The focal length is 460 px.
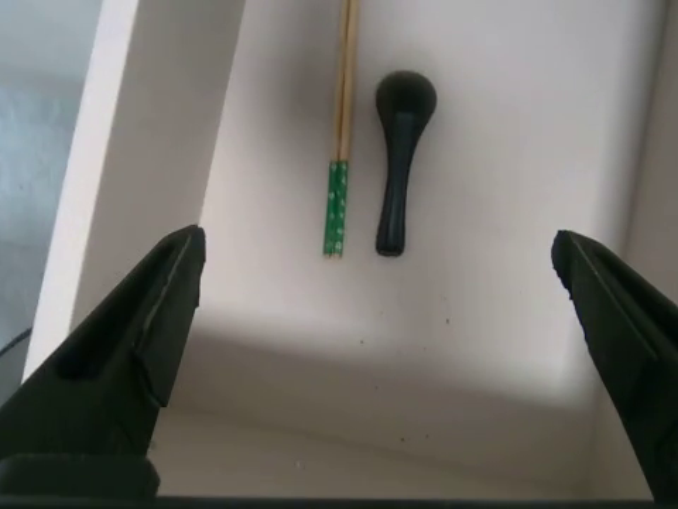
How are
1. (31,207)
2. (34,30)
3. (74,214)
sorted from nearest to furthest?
(74,214), (34,30), (31,207)

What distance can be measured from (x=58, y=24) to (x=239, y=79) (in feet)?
0.421

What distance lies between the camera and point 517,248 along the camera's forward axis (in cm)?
36.8

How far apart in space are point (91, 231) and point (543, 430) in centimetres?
34.5

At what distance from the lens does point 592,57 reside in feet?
1.173

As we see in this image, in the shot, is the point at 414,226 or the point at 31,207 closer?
the point at 414,226

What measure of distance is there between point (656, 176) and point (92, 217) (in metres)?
0.355

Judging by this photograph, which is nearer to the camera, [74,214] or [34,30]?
[74,214]

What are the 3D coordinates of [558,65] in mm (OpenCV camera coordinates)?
(174, -149, 360)

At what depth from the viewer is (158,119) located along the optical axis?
279 mm

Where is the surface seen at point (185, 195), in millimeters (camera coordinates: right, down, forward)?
(-112, -43, 338)

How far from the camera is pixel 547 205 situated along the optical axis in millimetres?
366

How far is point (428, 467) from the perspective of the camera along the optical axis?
1.137 feet

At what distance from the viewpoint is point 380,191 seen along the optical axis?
14.77 inches

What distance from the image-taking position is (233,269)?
0.374 metres

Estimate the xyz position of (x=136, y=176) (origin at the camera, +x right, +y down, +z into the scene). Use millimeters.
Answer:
(-116, -45, 266)

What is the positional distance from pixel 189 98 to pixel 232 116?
0.064 meters

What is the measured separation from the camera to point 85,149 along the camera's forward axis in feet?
0.755

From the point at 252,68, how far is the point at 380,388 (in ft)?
0.909

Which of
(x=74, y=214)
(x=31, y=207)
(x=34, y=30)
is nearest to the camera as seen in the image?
(x=74, y=214)

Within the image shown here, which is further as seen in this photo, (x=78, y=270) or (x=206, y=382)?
(x=206, y=382)

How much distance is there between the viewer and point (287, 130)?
1.235ft

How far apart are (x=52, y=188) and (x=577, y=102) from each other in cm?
81.6
